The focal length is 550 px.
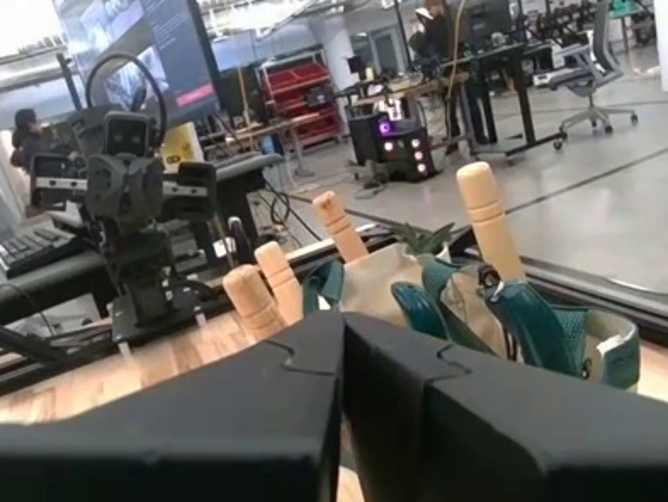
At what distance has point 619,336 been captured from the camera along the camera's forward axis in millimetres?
221

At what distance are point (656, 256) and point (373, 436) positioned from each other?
2967mm

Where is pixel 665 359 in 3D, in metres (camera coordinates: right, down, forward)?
(0.249, 0.082, 0.440)

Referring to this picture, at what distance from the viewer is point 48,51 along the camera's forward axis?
469.8cm

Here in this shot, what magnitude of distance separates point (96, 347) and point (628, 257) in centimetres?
262.3

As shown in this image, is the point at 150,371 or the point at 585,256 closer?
the point at 150,371

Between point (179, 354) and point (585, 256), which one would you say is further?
point (585, 256)

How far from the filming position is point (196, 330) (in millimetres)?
732

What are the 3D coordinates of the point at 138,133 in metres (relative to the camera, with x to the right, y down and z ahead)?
(-0.236, -0.141, 0.648)

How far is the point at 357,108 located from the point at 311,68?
23.80 inches

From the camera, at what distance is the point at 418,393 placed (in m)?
0.070

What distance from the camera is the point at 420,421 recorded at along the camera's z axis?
69mm

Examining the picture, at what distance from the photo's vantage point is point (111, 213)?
2.092 feet

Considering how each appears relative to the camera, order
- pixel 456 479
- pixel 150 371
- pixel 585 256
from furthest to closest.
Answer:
pixel 585 256 > pixel 150 371 > pixel 456 479

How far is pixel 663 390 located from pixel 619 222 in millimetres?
3109

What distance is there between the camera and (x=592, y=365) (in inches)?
8.92

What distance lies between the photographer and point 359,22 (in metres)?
5.533

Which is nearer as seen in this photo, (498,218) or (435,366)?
(435,366)

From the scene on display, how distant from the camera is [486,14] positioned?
192.02 inches

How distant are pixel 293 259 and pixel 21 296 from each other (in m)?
0.524

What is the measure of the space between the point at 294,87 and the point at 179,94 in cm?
462.4

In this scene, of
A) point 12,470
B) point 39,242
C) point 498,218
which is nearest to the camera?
point 12,470

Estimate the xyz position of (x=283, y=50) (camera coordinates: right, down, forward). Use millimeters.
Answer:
(-515, -1993, 5445)
